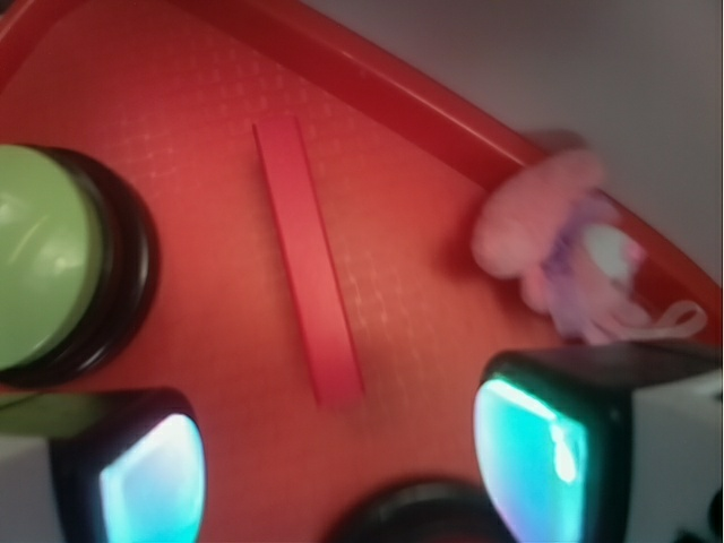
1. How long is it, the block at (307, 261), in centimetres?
8.8 cm
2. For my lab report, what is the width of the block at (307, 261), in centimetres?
1.3 cm
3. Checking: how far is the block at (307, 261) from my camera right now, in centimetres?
11.1 cm
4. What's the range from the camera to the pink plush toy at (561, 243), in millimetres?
125 mm
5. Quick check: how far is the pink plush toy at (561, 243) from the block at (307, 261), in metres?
0.087 m
